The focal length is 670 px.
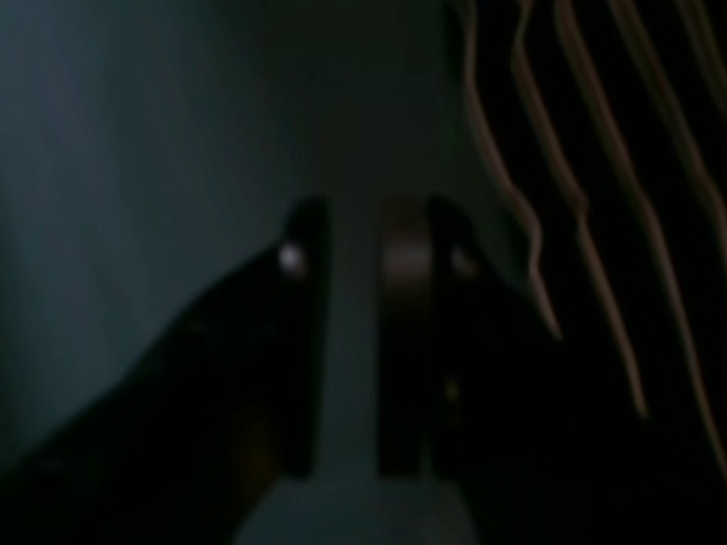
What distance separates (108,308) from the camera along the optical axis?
9.41 inches

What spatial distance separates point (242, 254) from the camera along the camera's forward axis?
250 millimetres

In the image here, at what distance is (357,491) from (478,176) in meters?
0.134

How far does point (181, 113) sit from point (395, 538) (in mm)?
182

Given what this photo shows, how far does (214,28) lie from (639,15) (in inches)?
6.86

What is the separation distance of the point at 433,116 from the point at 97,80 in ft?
0.415

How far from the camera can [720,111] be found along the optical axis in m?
0.284

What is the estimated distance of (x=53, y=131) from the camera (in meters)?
0.238

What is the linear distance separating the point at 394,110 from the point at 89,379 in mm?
152

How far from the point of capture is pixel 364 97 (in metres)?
0.260

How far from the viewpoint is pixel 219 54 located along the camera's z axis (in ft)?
0.818

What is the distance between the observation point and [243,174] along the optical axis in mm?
251

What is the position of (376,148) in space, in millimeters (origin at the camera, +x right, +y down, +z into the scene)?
(5, -48, 261)

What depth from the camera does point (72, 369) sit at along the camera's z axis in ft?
0.772

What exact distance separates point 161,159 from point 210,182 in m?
0.019

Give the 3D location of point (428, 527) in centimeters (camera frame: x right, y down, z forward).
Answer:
(2.6, 10.1, 26.2)

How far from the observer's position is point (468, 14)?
266mm

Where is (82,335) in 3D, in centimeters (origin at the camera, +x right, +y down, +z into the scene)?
(-10.0, 2.3, 23.7)
